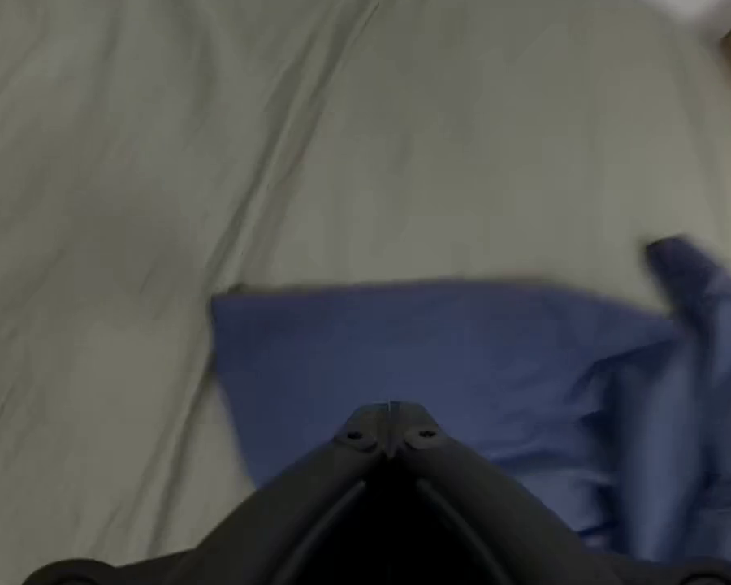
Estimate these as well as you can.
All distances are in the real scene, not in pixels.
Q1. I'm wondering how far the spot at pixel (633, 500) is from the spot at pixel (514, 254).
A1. Roughly 19.9 cm.

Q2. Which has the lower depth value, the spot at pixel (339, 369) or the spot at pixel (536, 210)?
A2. The spot at pixel (339, 369).

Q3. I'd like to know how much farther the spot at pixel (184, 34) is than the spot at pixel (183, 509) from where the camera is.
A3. Roughly 7.6 cm.

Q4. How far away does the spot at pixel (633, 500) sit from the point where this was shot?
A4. Roughly 27.2 cm.

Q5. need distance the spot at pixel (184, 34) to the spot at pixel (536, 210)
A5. Roughly 29.5 cm.

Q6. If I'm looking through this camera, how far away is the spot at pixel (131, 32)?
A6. Roughly 26.9 cm.

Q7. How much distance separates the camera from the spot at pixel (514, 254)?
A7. Roughly 31.0 cm.

